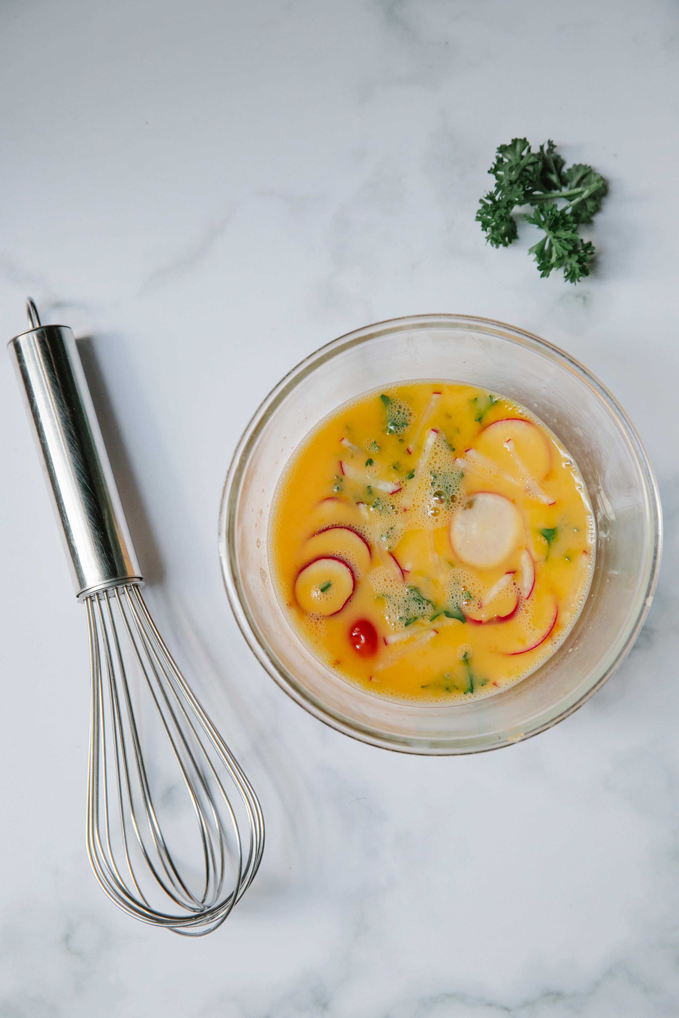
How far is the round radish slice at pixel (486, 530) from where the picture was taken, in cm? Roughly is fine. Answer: That's 38cm.
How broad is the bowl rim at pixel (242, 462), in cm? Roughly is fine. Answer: Looks like 17cm.
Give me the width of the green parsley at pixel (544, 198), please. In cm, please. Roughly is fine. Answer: Roughly 5cm.
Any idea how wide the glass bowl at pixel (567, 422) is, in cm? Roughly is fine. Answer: Looks like 17cm.
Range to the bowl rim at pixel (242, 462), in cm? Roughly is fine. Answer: About 37cm.
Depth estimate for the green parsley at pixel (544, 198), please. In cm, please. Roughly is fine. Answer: It's about 39cm away.
